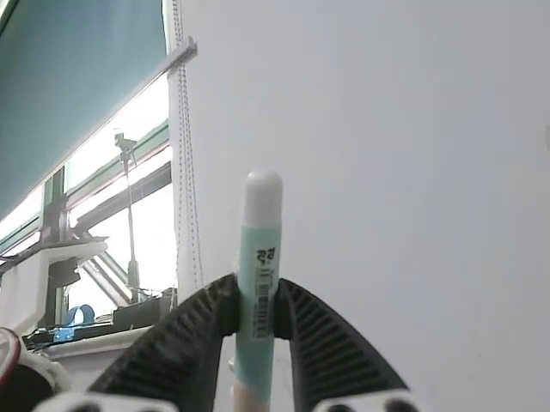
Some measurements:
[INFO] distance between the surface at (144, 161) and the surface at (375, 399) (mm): 1055
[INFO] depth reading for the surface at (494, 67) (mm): 430
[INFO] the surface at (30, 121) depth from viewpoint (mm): 1359
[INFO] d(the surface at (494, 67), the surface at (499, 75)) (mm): 11
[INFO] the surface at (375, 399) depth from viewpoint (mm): 75
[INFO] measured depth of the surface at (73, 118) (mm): 1167
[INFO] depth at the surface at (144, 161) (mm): 1043
